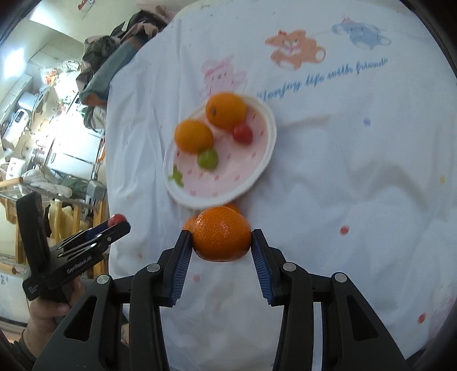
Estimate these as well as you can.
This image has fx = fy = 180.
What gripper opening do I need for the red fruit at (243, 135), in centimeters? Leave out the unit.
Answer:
2.9
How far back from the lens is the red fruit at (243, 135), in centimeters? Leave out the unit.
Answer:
23.3
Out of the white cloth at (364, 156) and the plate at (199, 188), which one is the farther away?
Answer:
plate
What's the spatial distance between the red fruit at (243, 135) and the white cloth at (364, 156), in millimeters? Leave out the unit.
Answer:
160
